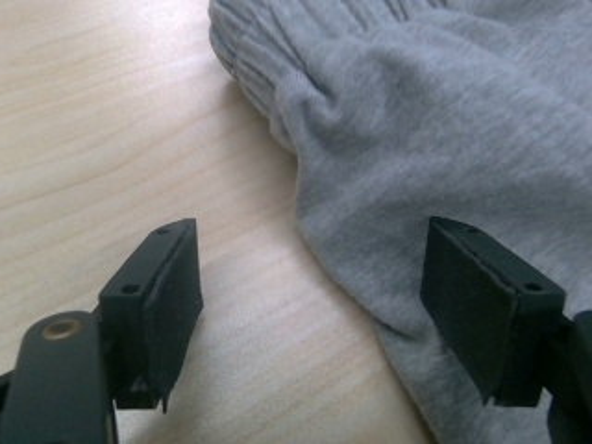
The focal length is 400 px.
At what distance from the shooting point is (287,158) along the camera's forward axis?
13.9cm

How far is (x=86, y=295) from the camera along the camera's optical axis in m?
0.107

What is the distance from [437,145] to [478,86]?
0.016 metres

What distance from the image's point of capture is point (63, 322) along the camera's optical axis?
65mm

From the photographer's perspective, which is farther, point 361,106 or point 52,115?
point 52,115

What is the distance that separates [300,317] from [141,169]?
70 mm

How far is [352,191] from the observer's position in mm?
96

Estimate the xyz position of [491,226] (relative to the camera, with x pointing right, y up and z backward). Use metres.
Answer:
(0.046, -0.001, -0.097)

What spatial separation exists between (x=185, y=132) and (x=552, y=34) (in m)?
0.125

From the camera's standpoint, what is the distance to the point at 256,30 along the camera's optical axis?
10.7cm

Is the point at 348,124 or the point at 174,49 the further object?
the point at 174,49

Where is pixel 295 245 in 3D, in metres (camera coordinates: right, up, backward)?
(0.000, -0.007, -0.123)

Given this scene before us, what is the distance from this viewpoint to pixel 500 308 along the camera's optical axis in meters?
0.070

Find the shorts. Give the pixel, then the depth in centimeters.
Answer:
(481, 119), 9.0 centimeters

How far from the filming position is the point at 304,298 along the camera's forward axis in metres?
0.114

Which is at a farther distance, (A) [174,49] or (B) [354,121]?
(A) [174,49]

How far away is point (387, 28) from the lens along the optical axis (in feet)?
0.337
